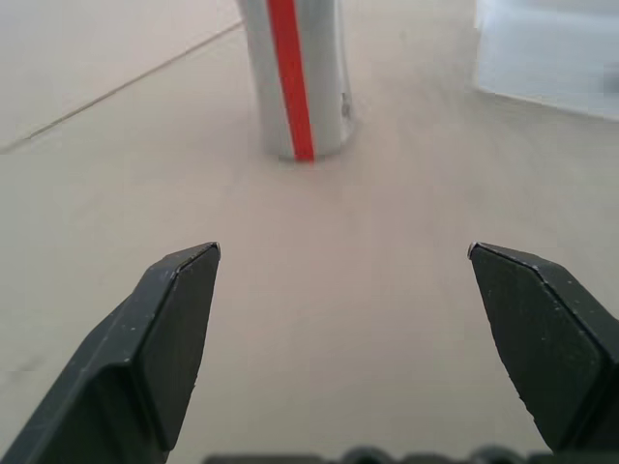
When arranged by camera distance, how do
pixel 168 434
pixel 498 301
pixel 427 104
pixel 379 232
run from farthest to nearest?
pixel 427 104, pixel 379 232, pixel 498 301, pixel 168 434

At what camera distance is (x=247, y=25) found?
0.161 meters

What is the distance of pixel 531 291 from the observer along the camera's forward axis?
76 mm

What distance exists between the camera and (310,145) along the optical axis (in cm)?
19.1

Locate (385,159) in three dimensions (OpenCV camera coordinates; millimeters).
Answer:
(36, -36, 183)

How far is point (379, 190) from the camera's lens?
170 millimetres

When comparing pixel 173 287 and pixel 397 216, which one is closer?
pixel 173 287

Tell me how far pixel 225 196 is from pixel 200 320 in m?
0.103

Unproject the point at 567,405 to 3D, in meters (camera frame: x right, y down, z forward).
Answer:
(0.045, 0.030, 0.066)

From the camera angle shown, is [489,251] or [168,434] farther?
[489,251]

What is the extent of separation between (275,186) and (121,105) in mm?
133

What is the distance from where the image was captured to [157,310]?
6.5cm

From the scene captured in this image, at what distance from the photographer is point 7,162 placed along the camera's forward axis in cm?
21.3

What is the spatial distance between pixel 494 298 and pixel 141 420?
0.079m

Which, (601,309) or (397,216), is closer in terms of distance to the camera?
(601,309)

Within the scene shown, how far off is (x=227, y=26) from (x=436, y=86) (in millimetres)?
175

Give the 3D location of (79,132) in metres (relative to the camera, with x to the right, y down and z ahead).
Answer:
(-0.138, -0.060, 0.224)

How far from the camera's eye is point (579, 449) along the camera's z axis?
0.210 ft

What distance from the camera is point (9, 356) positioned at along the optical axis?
13.6cm

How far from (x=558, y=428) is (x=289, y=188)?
0.441 ft

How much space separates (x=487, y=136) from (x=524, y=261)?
125 mm

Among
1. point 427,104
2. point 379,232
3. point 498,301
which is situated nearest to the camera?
point 498,301

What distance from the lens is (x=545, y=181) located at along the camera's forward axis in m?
0.163
